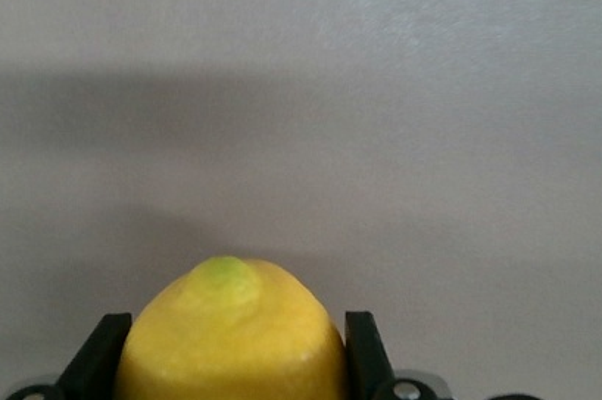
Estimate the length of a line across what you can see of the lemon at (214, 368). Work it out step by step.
True size ~ 5.3 cm
Endpoints: (118, 368), (345, 368)
Size in pixels = 345 - 118 = 227 px
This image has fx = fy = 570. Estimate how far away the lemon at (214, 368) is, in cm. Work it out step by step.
Depth = focal length * true size / size in pixels = 570 * 5.3 / 227 = 13.3 cm
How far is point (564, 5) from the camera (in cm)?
20.9
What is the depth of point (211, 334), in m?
0.130
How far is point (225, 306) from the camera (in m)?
0.135
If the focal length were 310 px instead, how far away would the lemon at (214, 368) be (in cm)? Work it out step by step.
Depth = focal length * true size / size in pixels = 310 * 5.3 / 227 = 7.2 cm
